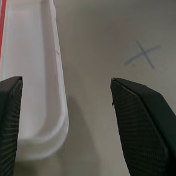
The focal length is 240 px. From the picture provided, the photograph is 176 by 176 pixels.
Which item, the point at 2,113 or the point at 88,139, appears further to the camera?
the point at 88,139

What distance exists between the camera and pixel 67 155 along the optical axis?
118mm

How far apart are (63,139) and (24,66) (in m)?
0.058

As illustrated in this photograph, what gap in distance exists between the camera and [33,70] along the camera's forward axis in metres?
0.150

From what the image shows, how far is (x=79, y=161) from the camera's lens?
4.58 inches

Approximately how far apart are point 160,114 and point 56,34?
0.104m

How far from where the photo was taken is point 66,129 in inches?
4.75

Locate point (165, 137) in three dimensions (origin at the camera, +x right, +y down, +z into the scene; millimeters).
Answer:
(20, 13, 67)

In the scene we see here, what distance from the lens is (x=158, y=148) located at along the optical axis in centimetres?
6.8

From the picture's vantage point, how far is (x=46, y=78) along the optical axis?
14.7 centimetres

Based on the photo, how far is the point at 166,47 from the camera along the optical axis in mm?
173

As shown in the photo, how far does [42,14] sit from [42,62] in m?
0.052

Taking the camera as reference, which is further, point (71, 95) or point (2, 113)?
point (71, 95)

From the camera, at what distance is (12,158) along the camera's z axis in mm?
73

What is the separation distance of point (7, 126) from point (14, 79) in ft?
0.095

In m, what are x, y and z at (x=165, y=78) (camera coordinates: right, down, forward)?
(0.047, -0.006, 0.156)

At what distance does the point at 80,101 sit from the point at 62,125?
0.026 meters

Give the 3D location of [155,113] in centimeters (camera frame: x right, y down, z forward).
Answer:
(1.9, 0.7, 7.3)

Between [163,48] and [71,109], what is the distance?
0.083m

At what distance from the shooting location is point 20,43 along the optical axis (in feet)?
0.539
